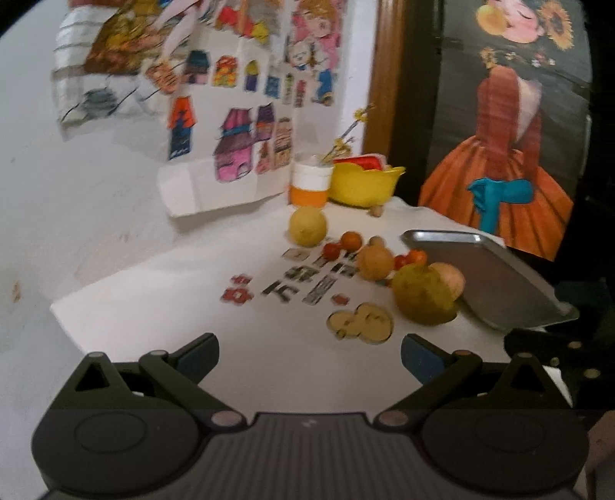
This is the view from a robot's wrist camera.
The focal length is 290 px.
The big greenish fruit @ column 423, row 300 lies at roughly 25.0cm from the camera.
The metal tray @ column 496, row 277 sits 37.9cm from the camera.
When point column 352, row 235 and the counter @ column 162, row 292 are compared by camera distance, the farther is point column 352, row 235.
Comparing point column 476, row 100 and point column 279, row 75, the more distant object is point column 476, row 100.
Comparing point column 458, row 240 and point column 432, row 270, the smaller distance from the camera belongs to point column 432, row 270.
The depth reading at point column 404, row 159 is 89.7cm.
